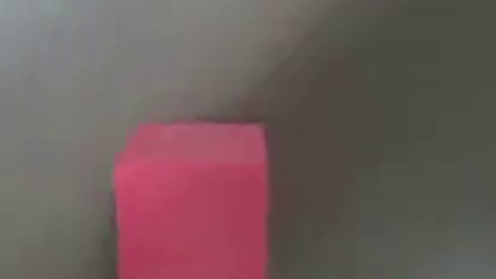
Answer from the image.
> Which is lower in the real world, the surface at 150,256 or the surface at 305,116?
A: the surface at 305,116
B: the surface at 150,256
A
